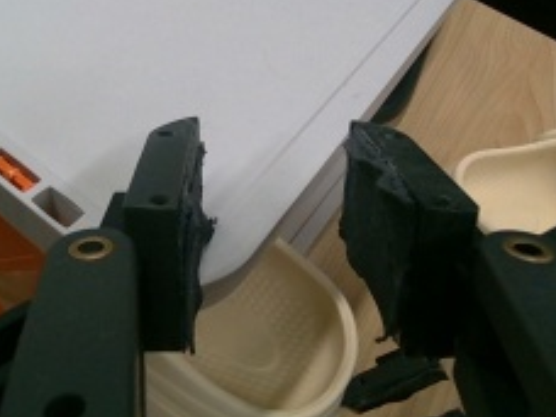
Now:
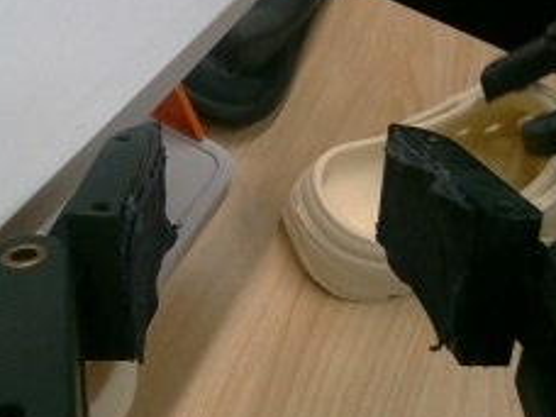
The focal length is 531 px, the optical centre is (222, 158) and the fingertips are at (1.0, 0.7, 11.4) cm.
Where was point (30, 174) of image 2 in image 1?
[324, 132]
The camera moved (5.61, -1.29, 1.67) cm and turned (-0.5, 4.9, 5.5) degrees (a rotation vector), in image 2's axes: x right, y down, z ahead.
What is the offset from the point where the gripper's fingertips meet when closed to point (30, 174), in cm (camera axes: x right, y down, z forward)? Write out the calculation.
Same point in image 1: (324, 132)
Lens distortion: small
With the camera's turn undone = (324, 132) rotated by (0.5, -4.9, -5.5) degrees = (275, 120)
Disparity in x = 275 − 30 = 245 px
Pixels from centre = 275 − 222 = 53 px
Depth = (focal length × move right − pixels from centre × move ahead) ÷ disparity = (531 × 5.61 − 53 × 1.67) ÷ 245 = (2978.91 − 88.51) ÷ 245 = 2890.4 ÷ 245 = 11.8 cm
Right of the camera = (x − centre x) × depth ÷ focal length = (30 − 222) × 11.8 ÷ 531 = -4.3 cm
Down from the camera = (y − centre y) × depth ÷ focal length = (174 − 158) × 11.8 ÷ 531 = 0.4 cm
Offset = (right, down, depth) − fingertips = (-4.3, 0.4, 11.8) − (1.0, 0.7, 11.4) = (-5.3, -0.3, 0.4) cm
Is that point where the fingertips would close? no
